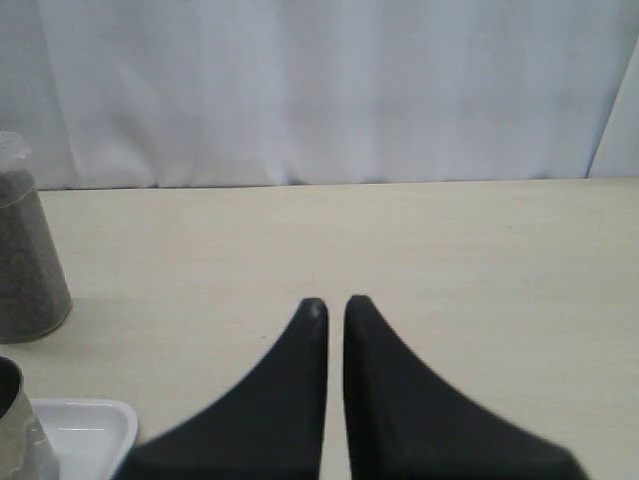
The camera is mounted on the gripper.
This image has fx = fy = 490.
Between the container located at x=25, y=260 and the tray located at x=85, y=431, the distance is 0.155 m.
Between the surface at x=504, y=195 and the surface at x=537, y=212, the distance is 0.057 m.
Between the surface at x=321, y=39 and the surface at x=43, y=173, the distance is 0.456 m.
